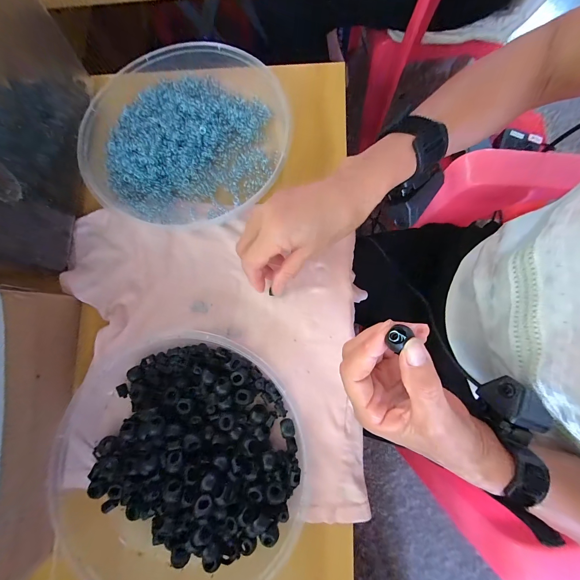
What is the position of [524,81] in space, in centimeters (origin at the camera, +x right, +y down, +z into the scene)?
(20.4, -18.1, 23.2)

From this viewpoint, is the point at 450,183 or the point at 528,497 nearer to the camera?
the point at 528,497

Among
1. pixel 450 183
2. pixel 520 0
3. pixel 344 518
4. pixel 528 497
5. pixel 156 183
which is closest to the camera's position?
pixel 528 497

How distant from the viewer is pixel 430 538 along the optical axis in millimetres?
700

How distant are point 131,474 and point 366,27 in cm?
84.4

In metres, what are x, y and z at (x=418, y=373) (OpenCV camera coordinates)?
(0.077, 0.050, 0.160)

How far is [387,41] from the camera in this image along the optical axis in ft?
1.910

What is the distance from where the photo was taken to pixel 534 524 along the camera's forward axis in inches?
7.47

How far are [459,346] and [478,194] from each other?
0.204 meters

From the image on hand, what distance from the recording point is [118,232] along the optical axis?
1.019 ft

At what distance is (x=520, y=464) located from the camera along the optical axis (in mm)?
207

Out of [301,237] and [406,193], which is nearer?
[301,237]

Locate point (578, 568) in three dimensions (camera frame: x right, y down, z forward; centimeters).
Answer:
(29.8, 28.7, 27.5)

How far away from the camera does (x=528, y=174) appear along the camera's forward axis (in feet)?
1.102

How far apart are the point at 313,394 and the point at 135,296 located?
224 millimetres

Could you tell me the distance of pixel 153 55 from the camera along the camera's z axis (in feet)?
1.046

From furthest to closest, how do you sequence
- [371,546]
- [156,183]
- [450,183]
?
[371,546], [450,183], [156,183]

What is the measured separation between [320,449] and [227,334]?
0.150 metres

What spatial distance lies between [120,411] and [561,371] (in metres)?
0.397

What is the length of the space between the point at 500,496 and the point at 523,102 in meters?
0.337

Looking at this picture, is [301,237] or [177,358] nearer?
[301,237]

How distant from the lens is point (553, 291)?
0.213 meters

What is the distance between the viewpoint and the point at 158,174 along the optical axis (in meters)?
0.304
